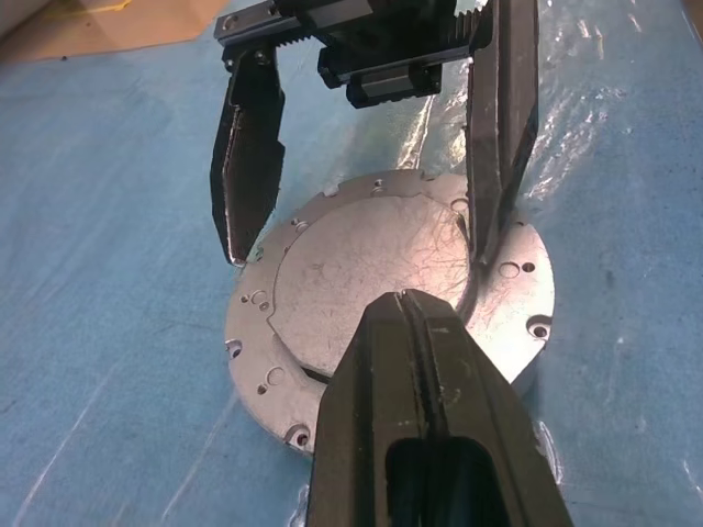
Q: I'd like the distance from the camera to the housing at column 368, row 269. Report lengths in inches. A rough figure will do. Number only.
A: 5
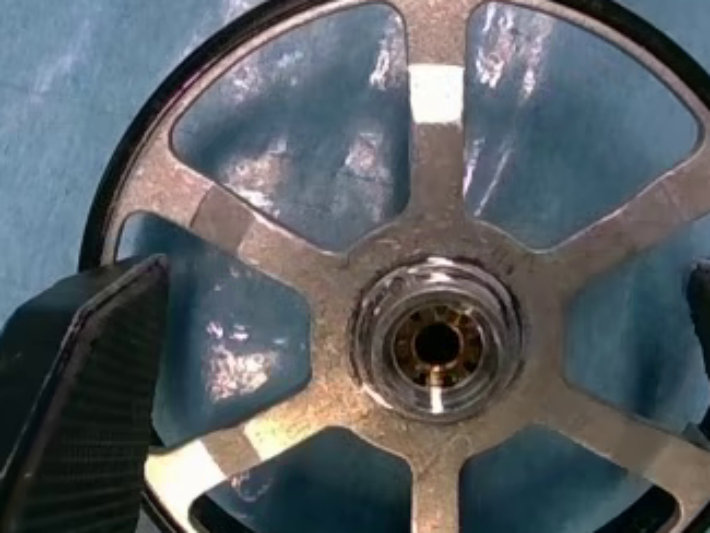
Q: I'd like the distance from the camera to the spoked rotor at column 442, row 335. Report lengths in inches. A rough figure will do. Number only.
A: 4
